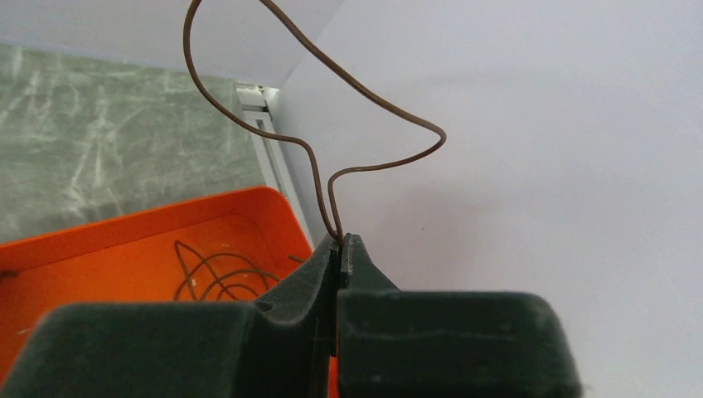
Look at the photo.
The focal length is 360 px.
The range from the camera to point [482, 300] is 3.3 cm.
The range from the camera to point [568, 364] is 3.0 cm.
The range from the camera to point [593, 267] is 21.1 cm.
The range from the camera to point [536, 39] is 22.1 cm.
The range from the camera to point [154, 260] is 25.1 cm.
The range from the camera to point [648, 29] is 18.4 cm.
